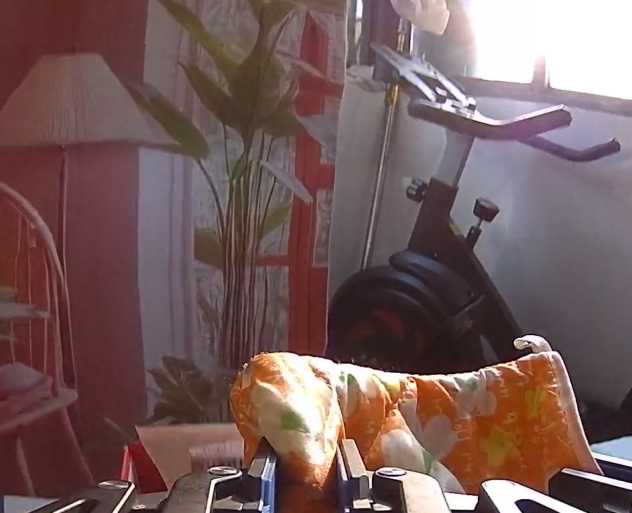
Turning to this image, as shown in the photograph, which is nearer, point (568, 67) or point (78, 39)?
point (78, 39)

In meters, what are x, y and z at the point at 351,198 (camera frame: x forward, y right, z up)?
(1.445, 0.104, 0.171)

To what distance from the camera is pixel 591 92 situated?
1.186 m

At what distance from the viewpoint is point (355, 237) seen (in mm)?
1477

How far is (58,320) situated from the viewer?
634 millimetres

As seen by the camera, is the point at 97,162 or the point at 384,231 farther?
the point at 384,231

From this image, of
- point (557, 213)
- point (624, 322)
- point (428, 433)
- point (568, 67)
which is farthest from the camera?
point (568, 67)

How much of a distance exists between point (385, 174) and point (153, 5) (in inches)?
38.79

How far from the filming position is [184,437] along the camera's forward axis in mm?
279

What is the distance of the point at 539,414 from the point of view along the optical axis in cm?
21.0

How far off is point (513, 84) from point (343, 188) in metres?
0.602

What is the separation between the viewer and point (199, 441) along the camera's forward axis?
0.280 metres

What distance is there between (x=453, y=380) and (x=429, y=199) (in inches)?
35.58

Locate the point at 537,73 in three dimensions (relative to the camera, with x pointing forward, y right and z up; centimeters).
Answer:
(127.7, 63.9, 55.5)

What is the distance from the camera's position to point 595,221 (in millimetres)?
1050

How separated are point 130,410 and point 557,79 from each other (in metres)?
1.391

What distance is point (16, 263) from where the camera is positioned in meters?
0.574

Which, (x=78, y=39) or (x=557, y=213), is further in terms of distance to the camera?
(x=557, y=213)

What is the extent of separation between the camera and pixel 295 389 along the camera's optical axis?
0.141 m

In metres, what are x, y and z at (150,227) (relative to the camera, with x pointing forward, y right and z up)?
(0.703, -0.243, 0.048)

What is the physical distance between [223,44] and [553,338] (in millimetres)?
1019

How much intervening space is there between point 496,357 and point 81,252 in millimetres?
844

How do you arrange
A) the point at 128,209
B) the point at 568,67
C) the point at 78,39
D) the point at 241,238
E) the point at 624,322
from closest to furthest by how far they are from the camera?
1. the point at 78,39
2. the point at 128,209
3. the point at 241,238
4. the point at 624,322
5. the point at 568,67
